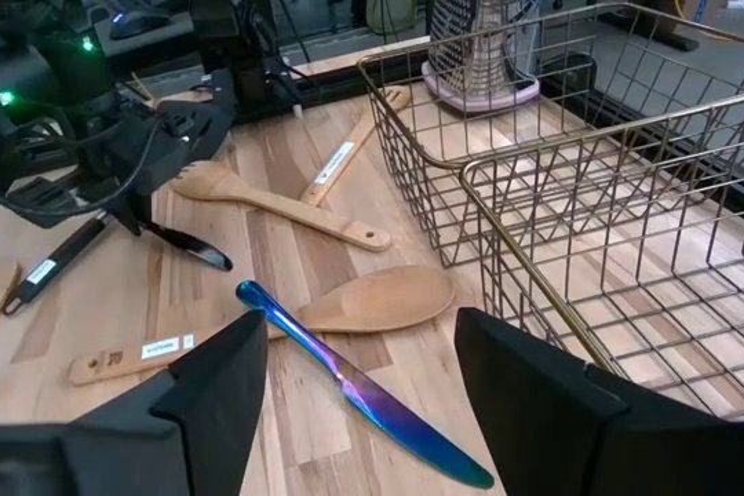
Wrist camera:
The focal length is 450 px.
How far ahead of the fingertips is the slim iridescent blue-purple utensil at (387, 412), measured along the gripper's pointing direction?
Answer:
13.3 centimeters
What forward distance along the gripper's pointing direction separates the fingertips from the light wooden spoon at (393, 298)?
Answer:
22.1 centimeters
Need to align with the slim iridescent blue-purple utensil at (387, 412): what's my horizontal and vertical correction?
Answer:
right 2.8 centimeters; down 14.1 centimeters
